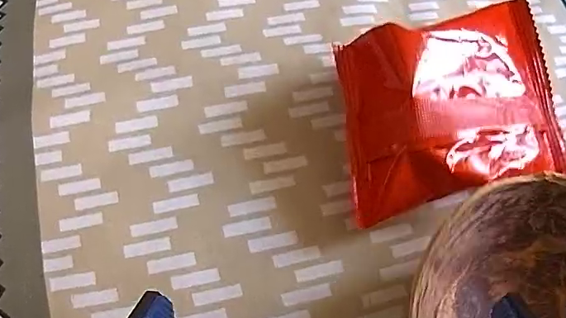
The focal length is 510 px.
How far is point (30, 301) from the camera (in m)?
0.146
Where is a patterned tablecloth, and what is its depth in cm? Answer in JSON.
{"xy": [195, 65], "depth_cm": 19.9}
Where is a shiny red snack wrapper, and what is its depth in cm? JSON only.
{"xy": [449, 110], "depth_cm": 16.9}
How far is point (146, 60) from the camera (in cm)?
19.6
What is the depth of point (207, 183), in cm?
17.8
